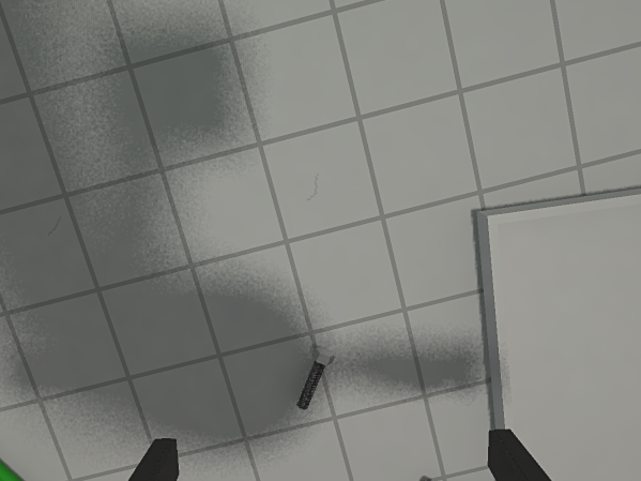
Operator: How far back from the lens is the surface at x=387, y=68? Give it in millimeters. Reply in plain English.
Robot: It's about 188 mm away.
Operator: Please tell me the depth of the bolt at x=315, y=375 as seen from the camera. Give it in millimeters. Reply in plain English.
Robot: Looks like 202 mm.
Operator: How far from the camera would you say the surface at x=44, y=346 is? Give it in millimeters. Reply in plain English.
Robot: Close to 205 mm.
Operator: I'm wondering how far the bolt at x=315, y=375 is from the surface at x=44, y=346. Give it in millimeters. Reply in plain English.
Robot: Looks like 110 mm.
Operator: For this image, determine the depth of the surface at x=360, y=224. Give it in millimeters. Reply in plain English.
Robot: Its depth is about 198 mm.
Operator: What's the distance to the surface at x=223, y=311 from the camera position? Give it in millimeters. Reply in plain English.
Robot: I'd estimate 204 mm.
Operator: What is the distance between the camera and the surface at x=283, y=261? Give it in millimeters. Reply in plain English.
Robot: Estimated at 200 mm.
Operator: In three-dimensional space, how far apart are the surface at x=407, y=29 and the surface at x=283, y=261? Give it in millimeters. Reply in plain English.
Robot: Around 98 mm, point to point.
